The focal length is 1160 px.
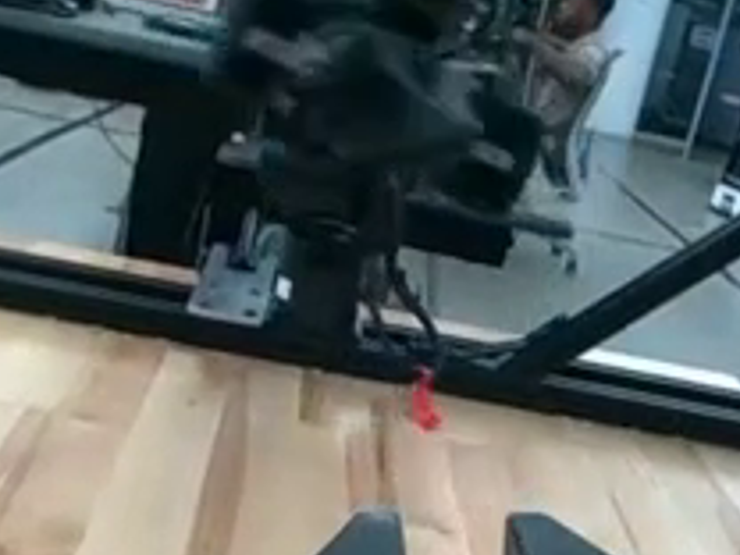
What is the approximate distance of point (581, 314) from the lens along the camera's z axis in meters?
0.78

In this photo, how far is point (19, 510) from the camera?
49.8 cm

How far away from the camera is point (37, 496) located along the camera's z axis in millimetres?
512

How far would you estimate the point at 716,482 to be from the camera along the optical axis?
718 millimetres

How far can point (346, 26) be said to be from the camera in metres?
0.58

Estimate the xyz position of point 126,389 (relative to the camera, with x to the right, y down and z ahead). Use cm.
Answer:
(-14.0, 6.5, 65.7)

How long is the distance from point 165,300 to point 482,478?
275 millimetres

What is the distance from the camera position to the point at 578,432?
2.475 feet

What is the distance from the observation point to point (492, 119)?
64.9 centimetres

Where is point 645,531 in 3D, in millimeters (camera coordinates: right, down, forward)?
(149, 138, 619)

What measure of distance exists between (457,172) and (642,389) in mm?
271

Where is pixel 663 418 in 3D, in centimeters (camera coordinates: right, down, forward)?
(20.1, 9.7, 78.9)

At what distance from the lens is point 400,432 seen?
68.5cm

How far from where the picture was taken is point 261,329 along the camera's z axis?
76.1 cm
